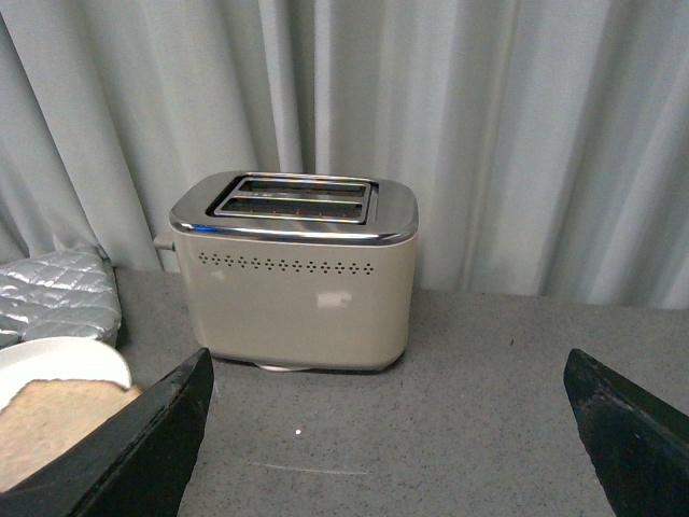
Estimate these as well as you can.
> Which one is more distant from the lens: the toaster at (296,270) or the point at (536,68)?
point at (536,68)
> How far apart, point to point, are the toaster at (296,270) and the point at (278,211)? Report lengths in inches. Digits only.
2.6
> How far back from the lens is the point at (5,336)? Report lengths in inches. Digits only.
19.3
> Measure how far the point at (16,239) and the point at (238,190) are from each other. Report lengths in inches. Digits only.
18.9
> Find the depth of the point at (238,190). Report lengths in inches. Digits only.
18.5
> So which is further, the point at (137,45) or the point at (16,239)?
point at (16,239)
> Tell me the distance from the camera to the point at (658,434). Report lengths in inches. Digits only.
2.9
